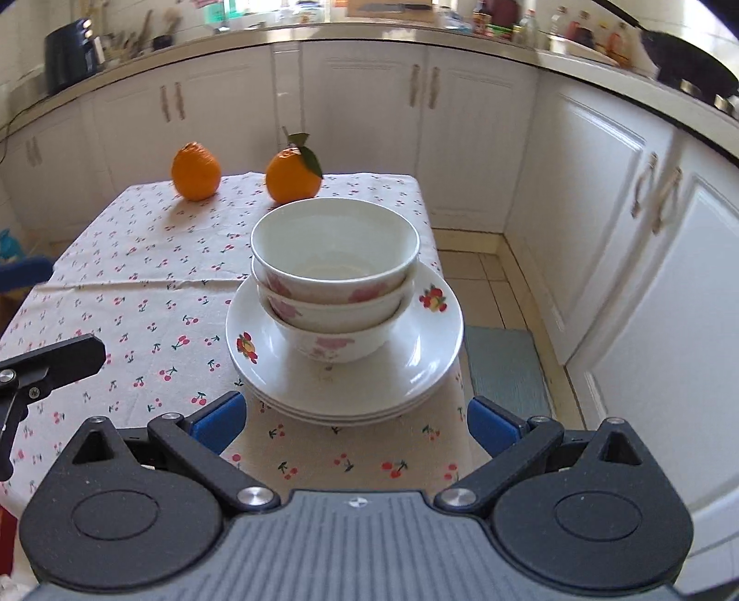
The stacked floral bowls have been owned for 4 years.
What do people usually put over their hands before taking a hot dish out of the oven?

Oven mitts

Depth estimate for the plain orange at (x=195, y=170), please. Give it in inches. Leave out the unit.

17.4

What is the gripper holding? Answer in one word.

Nothing

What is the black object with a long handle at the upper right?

A frying pan or wok

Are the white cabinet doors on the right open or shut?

Shut

Identify whichever of the spot at pixel (x=149, y=154) and the leafy orange at (x=293, y=174) lies farther from the camera.

spot at pixel (x=149, y=154)

Estimate the real-world distance between the leafy orange at (x=293, y=174) and the plain orange at (x=195, y=170). Give it in inches. Leave out the unit.

6.3

How far off is the spot at pixel (x=443, y=220) from whoever took this picture in inches? Leave out the unit.

48.3

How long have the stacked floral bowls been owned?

4 years

